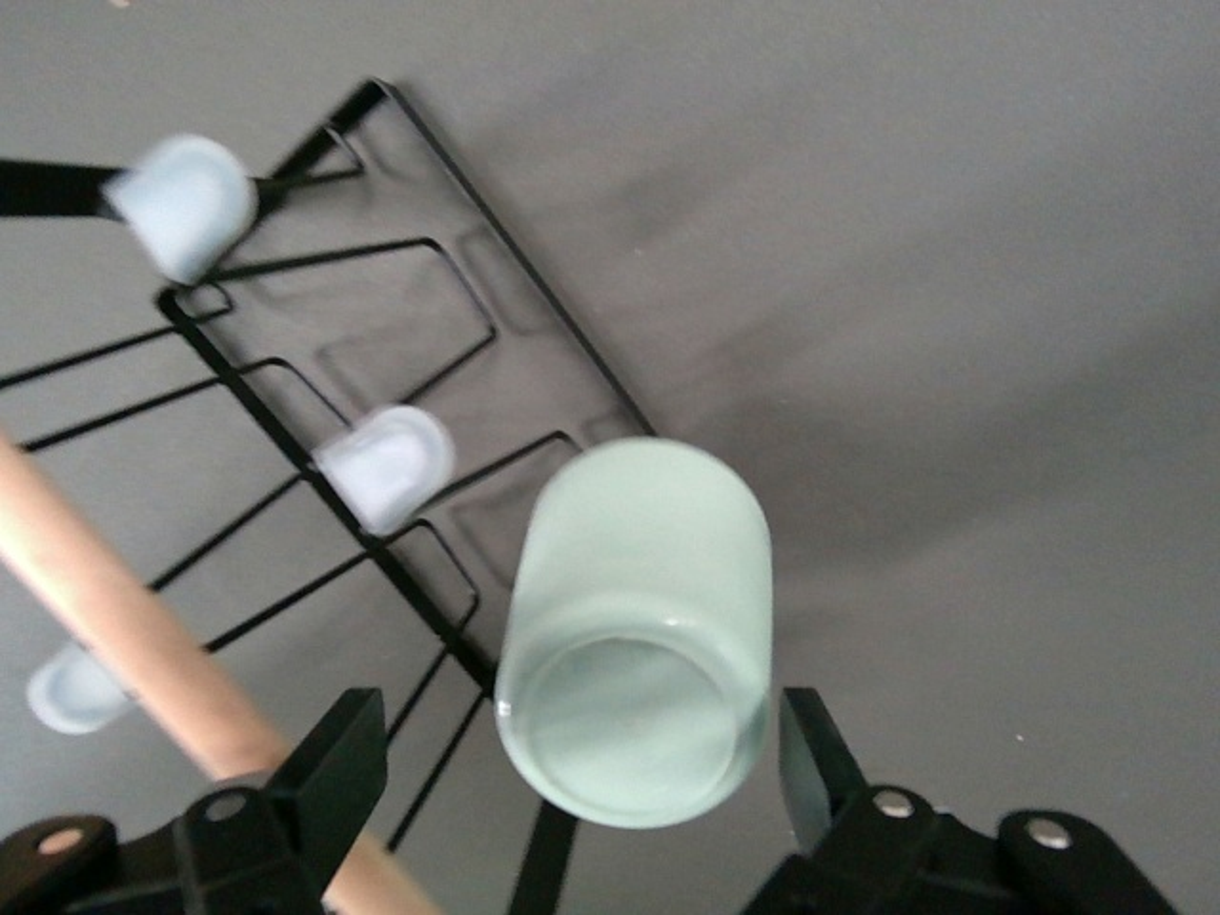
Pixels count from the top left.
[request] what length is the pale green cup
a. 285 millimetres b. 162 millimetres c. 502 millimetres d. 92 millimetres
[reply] d. 92 millimetres
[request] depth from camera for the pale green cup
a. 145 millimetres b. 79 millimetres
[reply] a. 145 millimetres
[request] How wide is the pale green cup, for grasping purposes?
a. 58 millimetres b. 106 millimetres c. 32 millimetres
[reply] a. 58 millimetres
